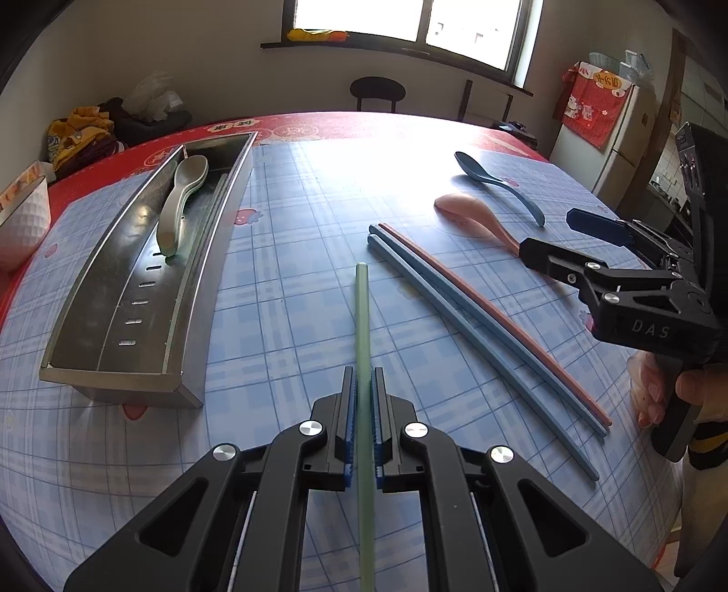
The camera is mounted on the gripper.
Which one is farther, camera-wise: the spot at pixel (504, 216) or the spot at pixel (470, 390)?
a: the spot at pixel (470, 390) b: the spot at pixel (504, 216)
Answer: b
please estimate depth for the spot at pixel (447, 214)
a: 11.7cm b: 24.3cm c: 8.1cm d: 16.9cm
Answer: b
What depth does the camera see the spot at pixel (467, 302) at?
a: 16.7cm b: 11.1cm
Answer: a
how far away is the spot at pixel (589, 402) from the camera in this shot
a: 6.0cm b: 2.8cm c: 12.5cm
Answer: c
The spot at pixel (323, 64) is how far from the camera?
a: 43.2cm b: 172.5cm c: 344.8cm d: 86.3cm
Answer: d
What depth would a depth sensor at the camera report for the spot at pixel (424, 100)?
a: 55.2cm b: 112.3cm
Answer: b
